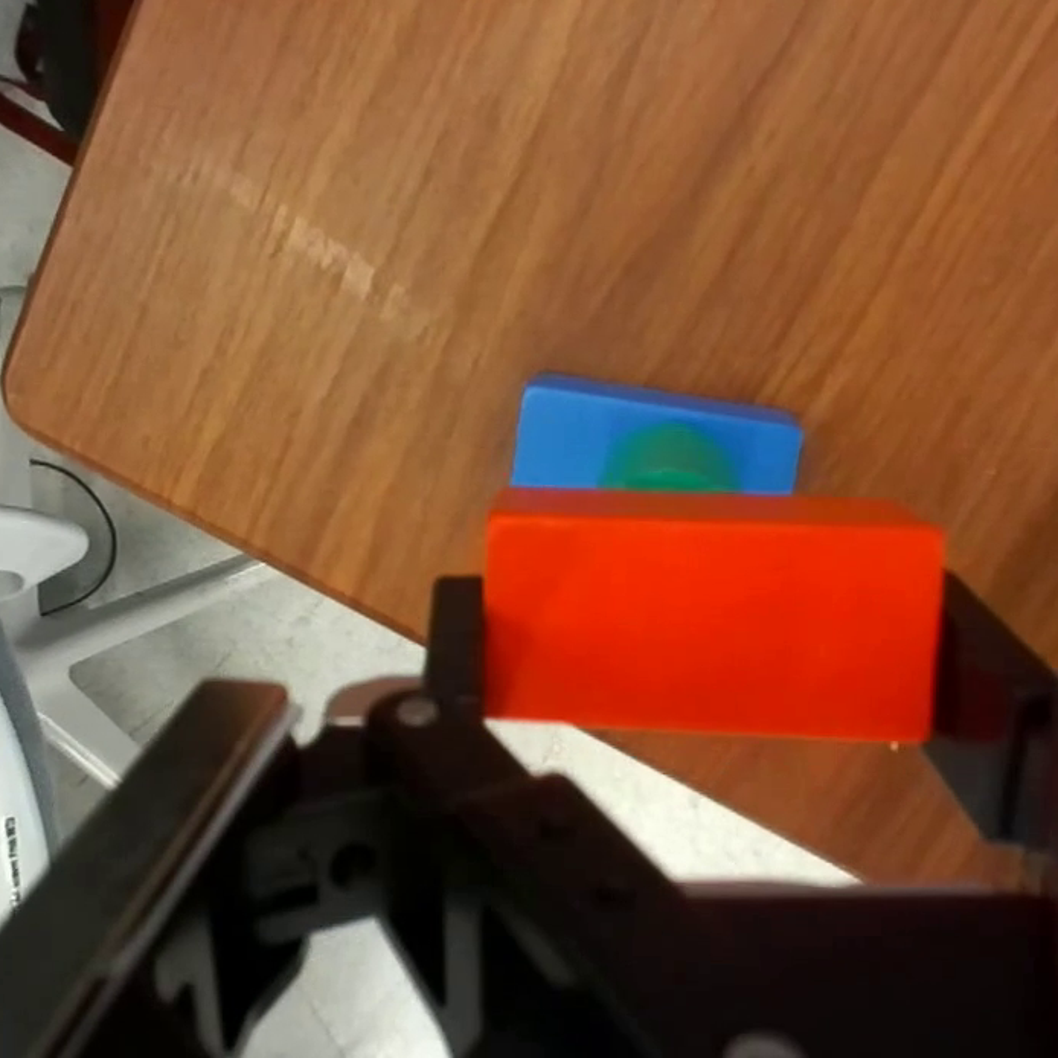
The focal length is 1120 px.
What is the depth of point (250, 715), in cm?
11.6
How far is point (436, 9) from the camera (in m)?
0.25
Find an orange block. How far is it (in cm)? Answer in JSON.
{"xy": [721, 613], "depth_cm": 14.6}
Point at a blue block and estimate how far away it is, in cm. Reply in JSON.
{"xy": [580, 412], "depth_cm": 23.2}
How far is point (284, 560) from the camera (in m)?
0.28
